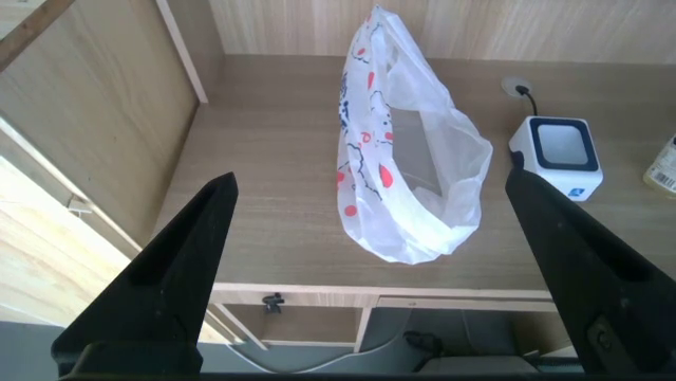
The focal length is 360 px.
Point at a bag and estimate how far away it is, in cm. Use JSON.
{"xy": [414, 151], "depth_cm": 56.3}
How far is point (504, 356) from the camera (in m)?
1.068
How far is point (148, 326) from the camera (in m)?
0.075
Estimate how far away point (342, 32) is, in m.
0.668
